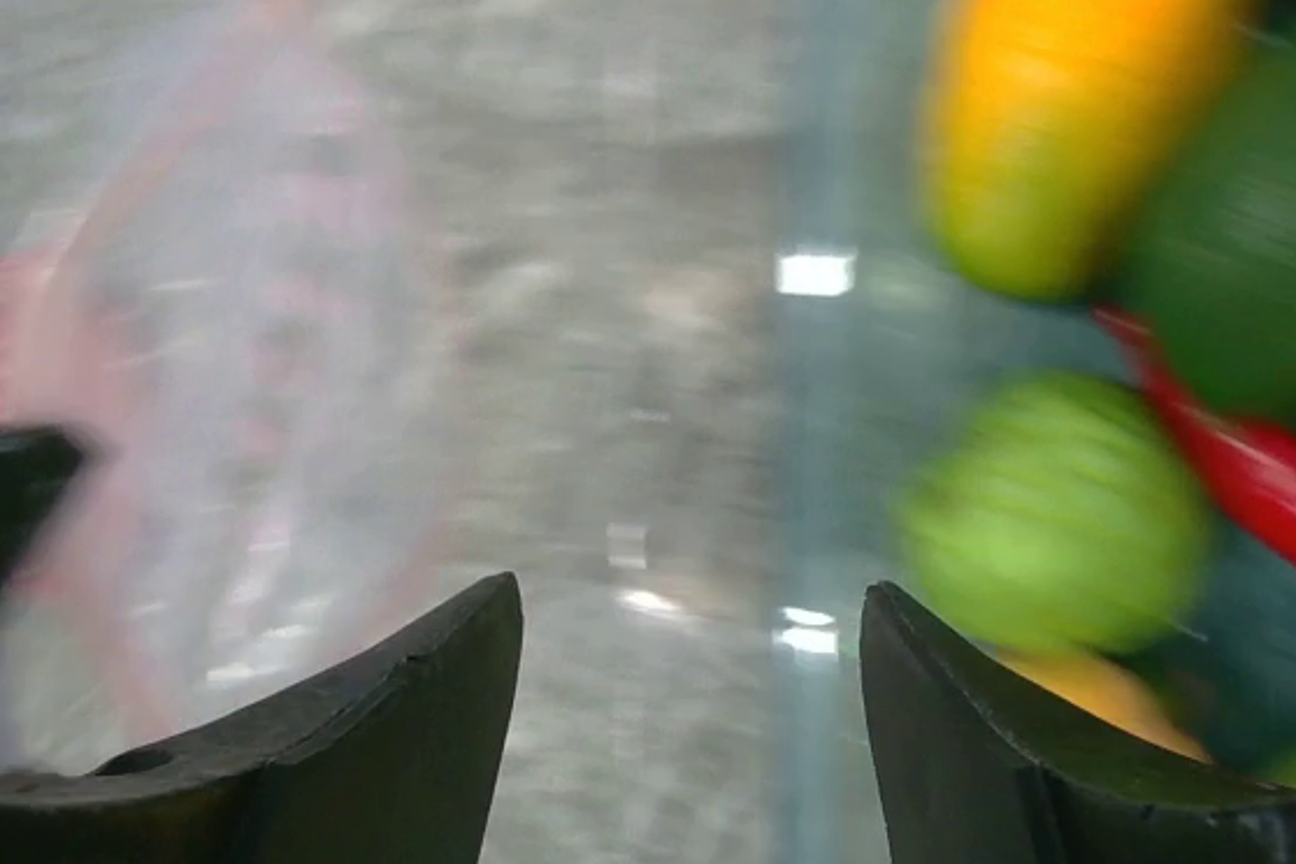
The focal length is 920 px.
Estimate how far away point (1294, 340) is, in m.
0.19
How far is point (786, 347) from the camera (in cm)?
31.4
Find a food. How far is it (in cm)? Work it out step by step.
Location: (1088, 47)
Edge pixels: (930, 75), (1187, 129)
Size in the image = sqrt((1187 - 930)^2 + (129 - 75)^2) = 263 px
Actual size: about 6.3 cm
Distance = focal length * actual size / size in the image = 920 * 6.3 / 263 = 22.0 cm
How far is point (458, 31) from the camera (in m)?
0.36
